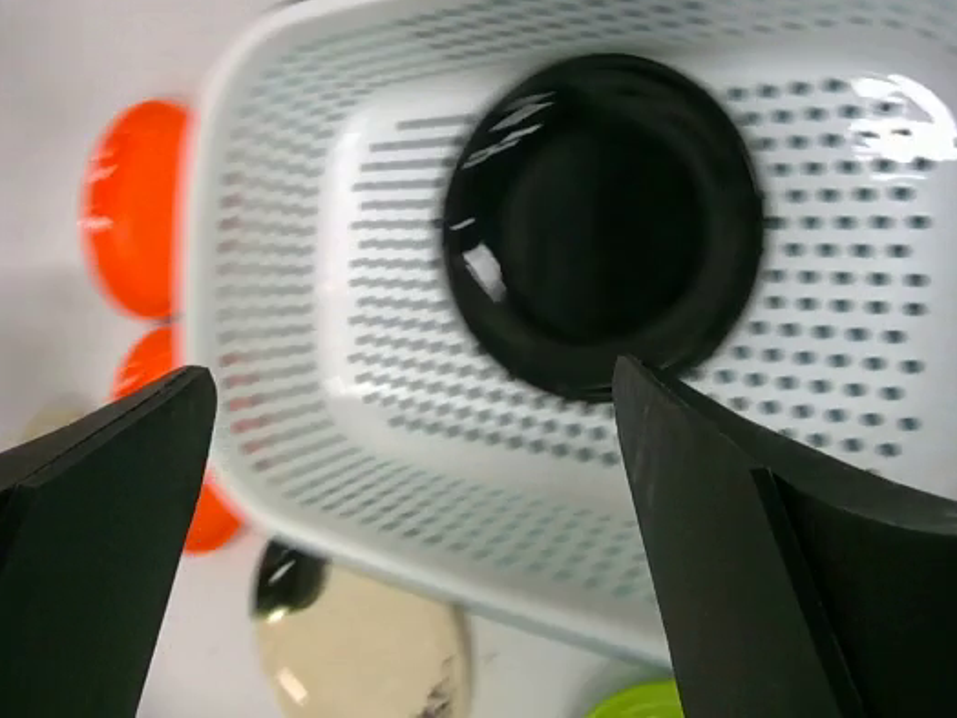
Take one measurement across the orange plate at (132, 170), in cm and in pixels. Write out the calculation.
Physical size ≈ 14.3 cm
Edge pixels: (124, 307), (140, 103)
Size in pixels = √((140 − 124)² + (307 − 103)²) = 205 px
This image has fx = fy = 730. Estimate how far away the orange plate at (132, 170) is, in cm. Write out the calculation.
Depth = focal length × physical size ÷ size in pixels = 730 × 14.3 ÷ 205 = 50.9 cm
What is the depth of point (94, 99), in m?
0.555
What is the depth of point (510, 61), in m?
0.336
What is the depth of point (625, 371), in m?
0.143
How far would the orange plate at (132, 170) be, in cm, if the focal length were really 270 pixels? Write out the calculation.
Depth = focal length × physical size ÷ size in pixels = 270 × 14.3 ÷ 205 = 18.8 cm
